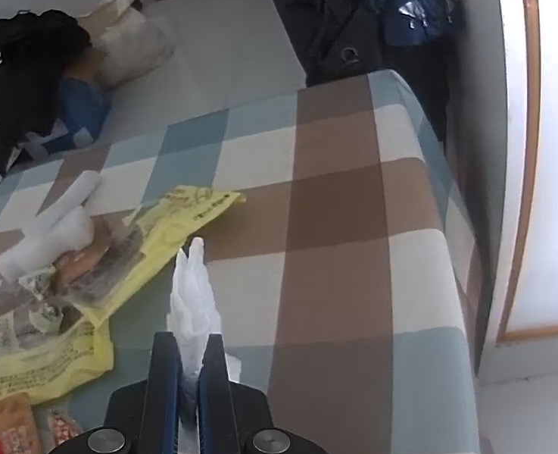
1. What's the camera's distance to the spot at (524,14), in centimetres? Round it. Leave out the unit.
23
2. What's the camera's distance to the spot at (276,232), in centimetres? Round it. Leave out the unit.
30
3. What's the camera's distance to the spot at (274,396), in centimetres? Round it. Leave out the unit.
22
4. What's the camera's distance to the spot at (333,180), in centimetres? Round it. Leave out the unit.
31
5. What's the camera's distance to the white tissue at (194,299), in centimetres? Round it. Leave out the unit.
12
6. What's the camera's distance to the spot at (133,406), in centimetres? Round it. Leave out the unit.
9
